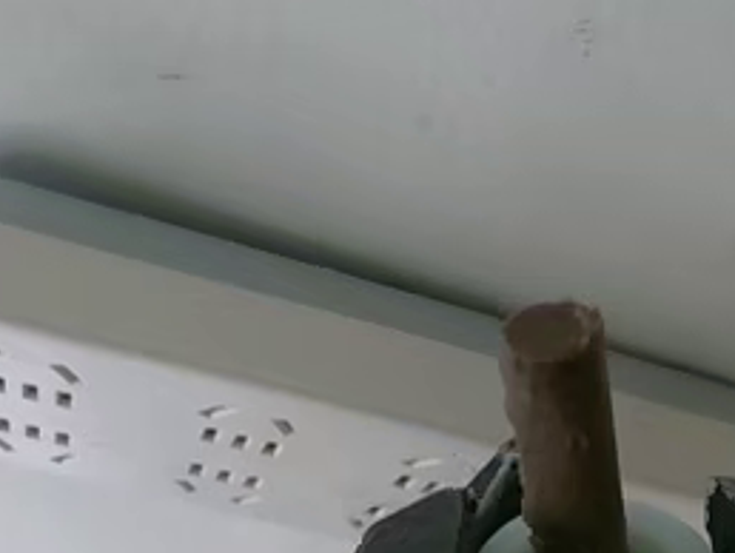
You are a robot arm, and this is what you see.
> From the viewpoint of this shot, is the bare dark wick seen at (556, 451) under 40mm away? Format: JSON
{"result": false}
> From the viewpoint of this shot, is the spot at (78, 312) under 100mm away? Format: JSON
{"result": false}
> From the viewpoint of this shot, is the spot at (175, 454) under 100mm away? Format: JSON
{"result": false}
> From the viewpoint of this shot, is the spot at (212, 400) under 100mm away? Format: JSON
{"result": false}
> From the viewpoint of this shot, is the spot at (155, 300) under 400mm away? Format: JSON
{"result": true}
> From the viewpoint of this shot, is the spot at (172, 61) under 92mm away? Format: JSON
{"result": false}
